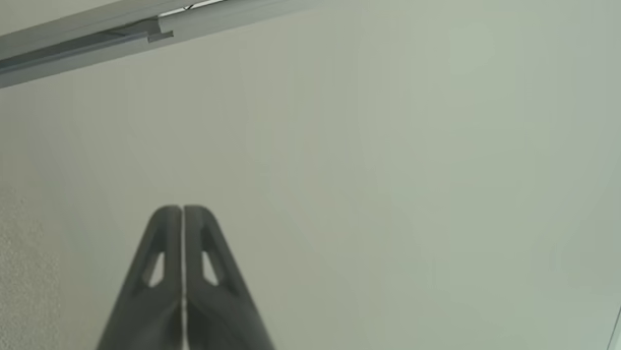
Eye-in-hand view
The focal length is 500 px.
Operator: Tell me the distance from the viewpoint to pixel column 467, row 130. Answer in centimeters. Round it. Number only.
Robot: 86
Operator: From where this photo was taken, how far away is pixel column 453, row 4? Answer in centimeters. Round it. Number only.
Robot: 74
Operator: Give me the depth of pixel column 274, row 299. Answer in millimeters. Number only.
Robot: 955
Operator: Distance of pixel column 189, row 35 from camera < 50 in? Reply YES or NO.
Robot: YES.
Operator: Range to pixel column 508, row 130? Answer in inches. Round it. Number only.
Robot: 35
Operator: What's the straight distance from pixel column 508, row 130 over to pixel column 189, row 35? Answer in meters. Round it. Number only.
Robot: 0.53
